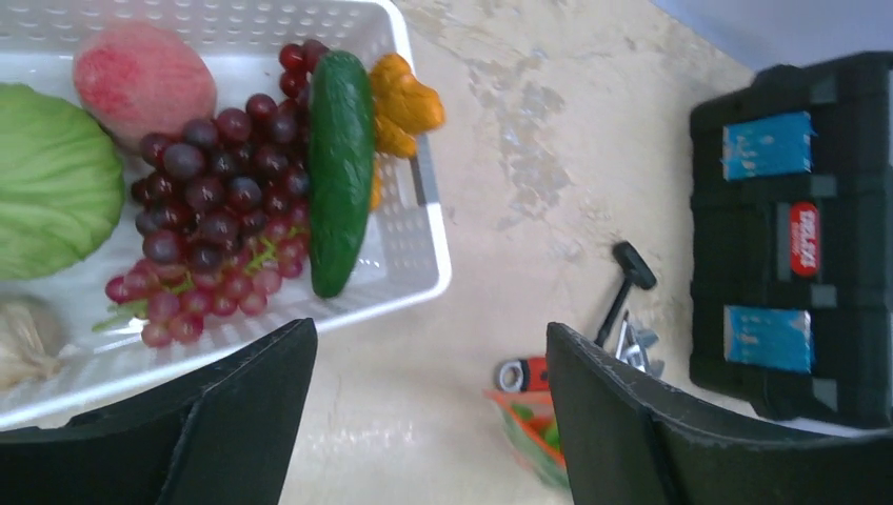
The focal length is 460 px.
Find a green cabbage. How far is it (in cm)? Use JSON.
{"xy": [60, 162], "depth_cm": 22.0}
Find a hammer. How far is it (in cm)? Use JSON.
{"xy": [640, 278], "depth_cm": 54.1}
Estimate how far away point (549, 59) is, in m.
0.494
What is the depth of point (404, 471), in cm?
40.2
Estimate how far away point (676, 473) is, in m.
0.064
